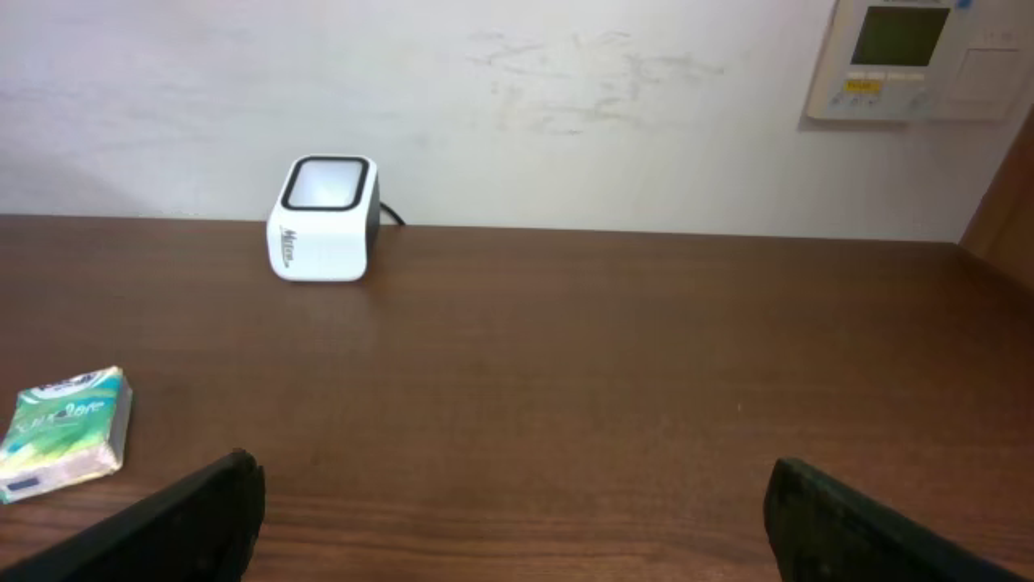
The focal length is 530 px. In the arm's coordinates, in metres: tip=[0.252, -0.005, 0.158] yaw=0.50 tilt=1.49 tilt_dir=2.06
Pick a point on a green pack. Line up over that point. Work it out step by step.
Green pack: at (62, 445)
Spot straight below the gripper: below the picture
Offset right in the picture ≈ -0.239 m
Offset up in the picture ≈ 0.138 m
Picture right, in the arm's axes = (cos(yaw), sin(yaw)) = (cos(0.50), sin(0.50)) = (0.878, 0.479)
Picture up, in the arm's axes = (-sin(yaw), cos(yaw)) = (-0.479, 0.878)
Move = offset right · picture right + offset up · picture up = -0.239 · (0.878, 0.479) + 0.138 · (-0.479, 0.878) = (-0.276, 0.007) m
Target = tip + move = (0.252, -0.005) + (-0.276, 0.007) = (-0.024, 0.002) m
Length of the move = √((-0.276)² + 0.007²) = 0.276 m
Lined up already (within 0.02 m)? 0.276 ≥ 0.02, so no
